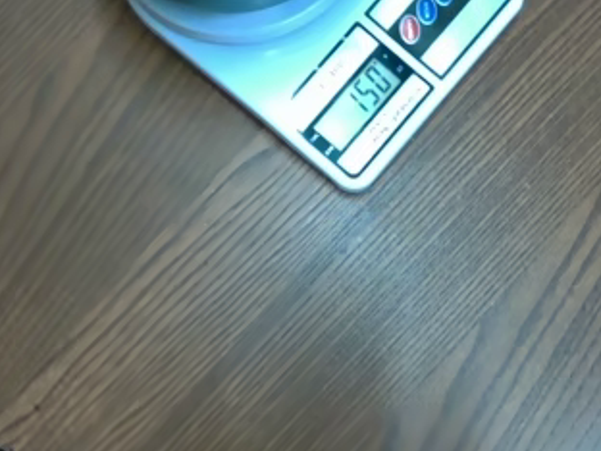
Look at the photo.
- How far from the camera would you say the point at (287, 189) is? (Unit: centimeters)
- 35.5 cm
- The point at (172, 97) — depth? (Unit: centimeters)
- 37.0 cm
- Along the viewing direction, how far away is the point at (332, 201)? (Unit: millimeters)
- 352 mm
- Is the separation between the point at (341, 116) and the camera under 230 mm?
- No
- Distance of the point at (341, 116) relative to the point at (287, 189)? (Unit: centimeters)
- 5.0 cm
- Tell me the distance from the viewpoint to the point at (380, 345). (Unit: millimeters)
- 336 mm
